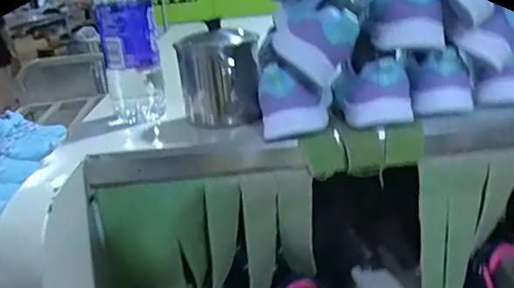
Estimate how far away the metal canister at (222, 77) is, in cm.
52.6
